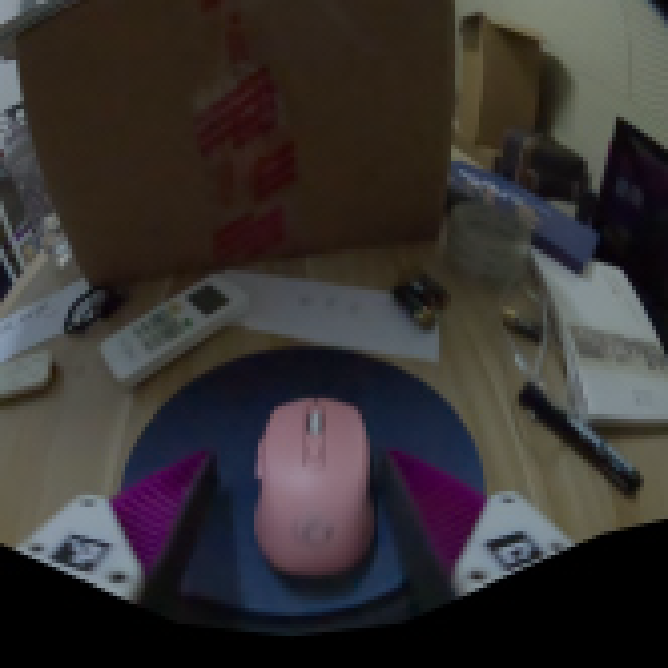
In this image, the depth of the spot at 227,199 is roughly 300mm.
In this image, the depth of the spot at 251,187 is roughly 298mm.
In this image, the depth of the spot at 175,171 is roughly 265mm.
In this image, the depth of the spot at 98,408 is roughly 228mm.
In this image, the depth of the spot at 416,106 is roughly 276mm.
In this image, the depth of the spot at 26,327 is roughly 286mm.
The image puts the spot at 279,323 at a depth of 300mm.
Measured point to point, the spot at 227,199 and the spot at 175,171 are 57mm apart.
